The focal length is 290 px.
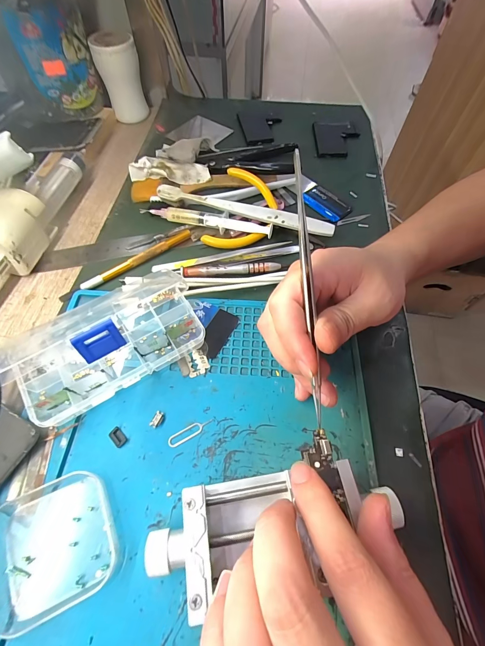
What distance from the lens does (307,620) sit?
0.09 meters

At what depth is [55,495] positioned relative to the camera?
0.600 ft

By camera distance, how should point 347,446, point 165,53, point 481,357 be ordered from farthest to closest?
point 481,357
point 165,53
point 347,446

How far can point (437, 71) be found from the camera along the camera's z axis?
0.76 meters

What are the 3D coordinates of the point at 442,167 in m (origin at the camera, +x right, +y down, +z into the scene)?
(0.516, -0.402, 0.748)

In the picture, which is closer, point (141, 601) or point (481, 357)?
point (141, 601)

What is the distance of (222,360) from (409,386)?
0.15 meters

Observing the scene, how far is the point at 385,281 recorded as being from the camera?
0.599 feet

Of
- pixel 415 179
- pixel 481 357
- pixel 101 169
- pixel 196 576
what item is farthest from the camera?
pixel 481 357

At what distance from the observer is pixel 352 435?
0.668ft

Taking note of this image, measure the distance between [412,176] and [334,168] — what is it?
2.437ft

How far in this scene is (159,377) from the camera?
0.23 metres

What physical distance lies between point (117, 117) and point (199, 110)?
0.12 meters

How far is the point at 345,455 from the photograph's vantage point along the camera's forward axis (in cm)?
19.7

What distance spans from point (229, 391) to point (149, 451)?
6.8cm

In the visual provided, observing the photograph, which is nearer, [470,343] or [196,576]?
[196,576]

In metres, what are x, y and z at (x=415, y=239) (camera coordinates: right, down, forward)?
(0.135, -0.065, 0.227)

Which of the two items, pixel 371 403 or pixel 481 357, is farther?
pixel 481 357

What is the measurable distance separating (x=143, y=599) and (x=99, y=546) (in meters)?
0.04

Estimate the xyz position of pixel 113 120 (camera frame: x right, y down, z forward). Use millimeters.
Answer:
(-181, -284, 406)

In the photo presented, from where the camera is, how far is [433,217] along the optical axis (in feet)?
0.81

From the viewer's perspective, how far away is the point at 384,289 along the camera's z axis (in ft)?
0.59

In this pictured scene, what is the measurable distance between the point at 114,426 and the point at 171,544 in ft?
0.28
